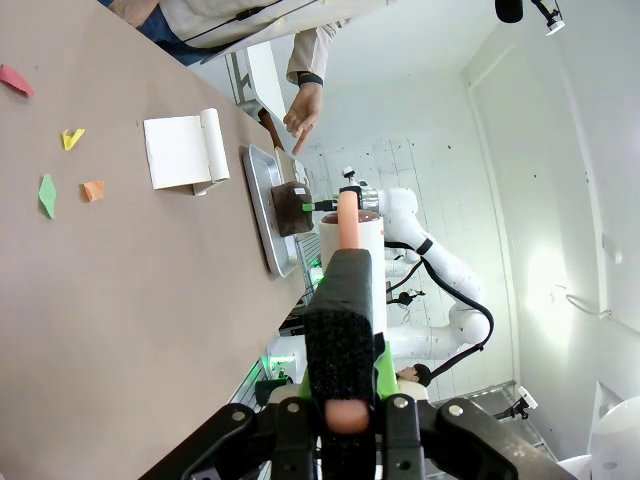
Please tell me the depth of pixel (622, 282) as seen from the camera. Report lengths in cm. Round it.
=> Looks like 169 cm.
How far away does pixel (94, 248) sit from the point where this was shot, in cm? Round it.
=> Somewhere near 32 cm.
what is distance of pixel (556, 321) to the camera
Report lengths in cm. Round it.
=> I'd say 267 cm.
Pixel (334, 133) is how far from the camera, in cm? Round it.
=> Roughly 393 cm.
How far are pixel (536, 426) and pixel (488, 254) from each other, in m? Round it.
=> They're about 2.05 m apart.
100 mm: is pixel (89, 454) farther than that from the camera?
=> yes
